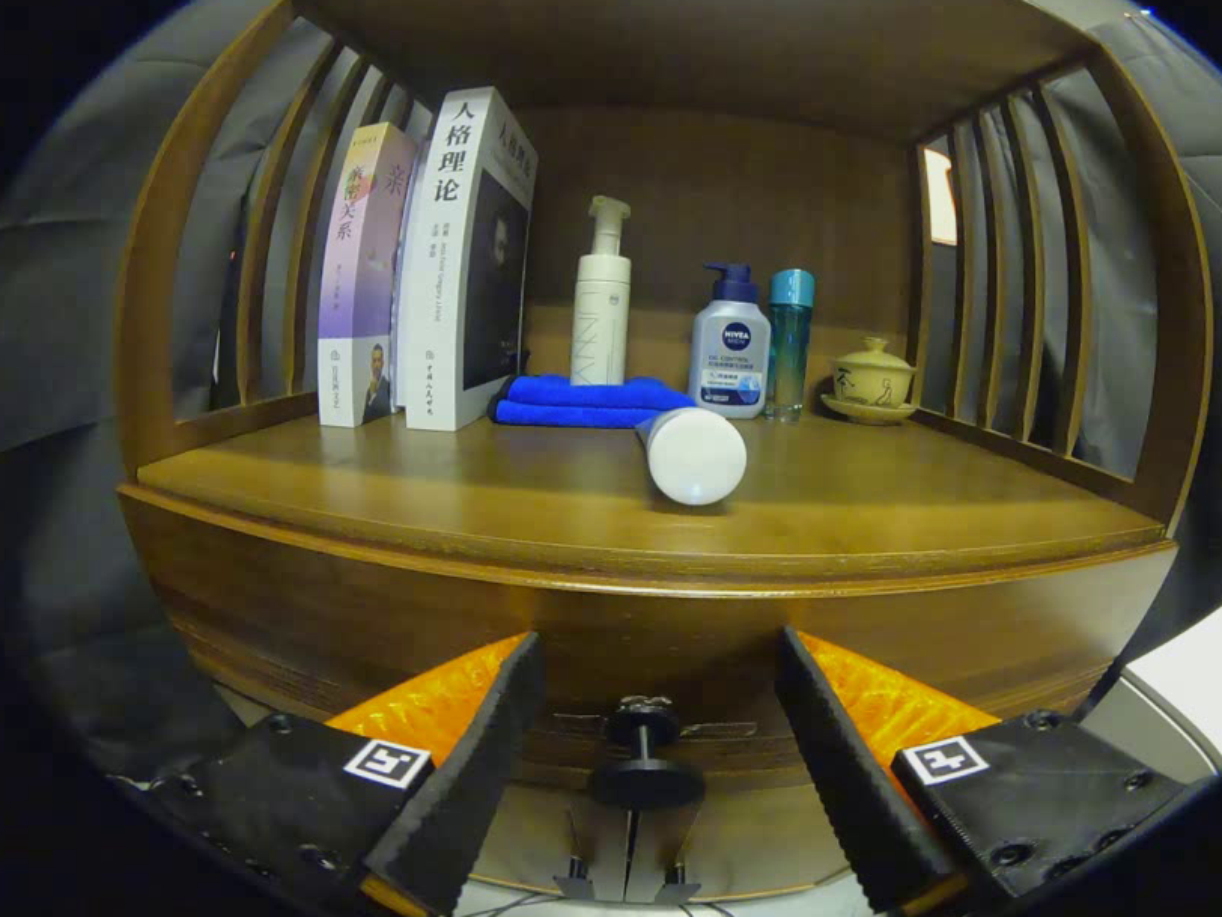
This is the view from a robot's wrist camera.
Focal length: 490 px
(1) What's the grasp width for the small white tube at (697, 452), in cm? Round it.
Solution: Roughly 3 centimetres.
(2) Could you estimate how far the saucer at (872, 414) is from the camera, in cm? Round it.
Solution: I'd estimate 39 centimetres.
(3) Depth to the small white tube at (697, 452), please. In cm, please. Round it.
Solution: Looks like 17 centimetres.
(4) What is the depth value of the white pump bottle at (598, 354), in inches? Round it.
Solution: Its depth is about 14 inches.
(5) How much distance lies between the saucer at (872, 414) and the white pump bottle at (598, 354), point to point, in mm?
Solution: Looks like 233 millimetres.
